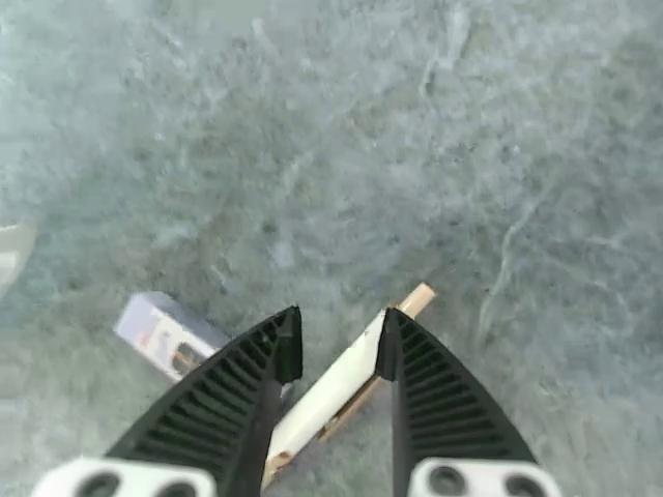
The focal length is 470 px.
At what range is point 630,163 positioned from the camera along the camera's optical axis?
0.135 meters

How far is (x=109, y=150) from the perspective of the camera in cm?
19.2

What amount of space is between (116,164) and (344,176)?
0.097 meters

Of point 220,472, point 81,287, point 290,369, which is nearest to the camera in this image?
point 220,472

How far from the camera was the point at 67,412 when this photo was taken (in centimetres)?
18.7

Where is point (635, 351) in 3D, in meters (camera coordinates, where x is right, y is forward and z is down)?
(0.081, 0.129, 0.028)

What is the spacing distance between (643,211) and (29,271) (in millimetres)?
228

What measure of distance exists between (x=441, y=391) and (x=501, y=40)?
4.44 inches

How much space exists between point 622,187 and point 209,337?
13.6cm

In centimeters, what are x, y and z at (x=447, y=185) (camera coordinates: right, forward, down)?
(3.4, 15.0, -2.0)

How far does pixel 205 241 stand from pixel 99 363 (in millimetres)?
66

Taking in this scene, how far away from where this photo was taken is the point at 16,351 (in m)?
0.197

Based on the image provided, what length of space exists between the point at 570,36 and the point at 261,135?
0.106 m

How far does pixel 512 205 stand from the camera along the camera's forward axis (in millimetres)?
143

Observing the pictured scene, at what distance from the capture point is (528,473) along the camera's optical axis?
0.256 feet

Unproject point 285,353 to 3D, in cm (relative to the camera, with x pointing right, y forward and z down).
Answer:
(-1.4, 12.1, 2.7)

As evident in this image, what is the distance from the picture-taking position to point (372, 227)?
0.155 metres

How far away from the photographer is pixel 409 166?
0.154 meters

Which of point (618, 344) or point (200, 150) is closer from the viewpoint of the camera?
point (618, 344)

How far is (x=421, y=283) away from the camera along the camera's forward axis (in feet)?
0.487

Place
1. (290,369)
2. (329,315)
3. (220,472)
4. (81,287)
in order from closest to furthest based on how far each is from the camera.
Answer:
(220,472) < (290,369) < (329,315) < (81,287)

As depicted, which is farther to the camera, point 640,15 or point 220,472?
point 640,15

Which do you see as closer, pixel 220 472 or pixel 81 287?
pixel 220 472
